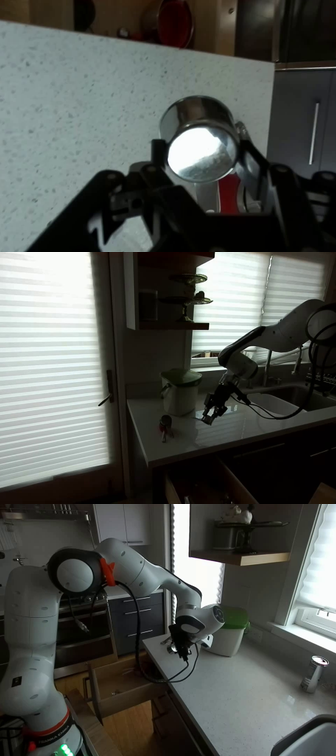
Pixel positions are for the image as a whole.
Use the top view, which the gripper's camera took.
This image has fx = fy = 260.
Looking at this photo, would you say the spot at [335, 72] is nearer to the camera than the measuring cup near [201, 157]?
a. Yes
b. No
b. No
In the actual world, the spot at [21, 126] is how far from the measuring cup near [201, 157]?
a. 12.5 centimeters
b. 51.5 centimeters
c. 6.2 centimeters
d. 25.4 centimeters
a. 12.5 centimeters
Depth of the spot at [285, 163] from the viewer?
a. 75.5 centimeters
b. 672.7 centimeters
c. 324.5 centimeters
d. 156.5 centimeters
d. 156.5 centimeters
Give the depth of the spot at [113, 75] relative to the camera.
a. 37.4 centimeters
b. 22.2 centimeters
b. 22.2 centimeters
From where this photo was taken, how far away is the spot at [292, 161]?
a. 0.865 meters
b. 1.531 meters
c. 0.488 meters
b. 1.531 meters
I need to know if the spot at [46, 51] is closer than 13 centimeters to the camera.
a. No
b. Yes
a. No
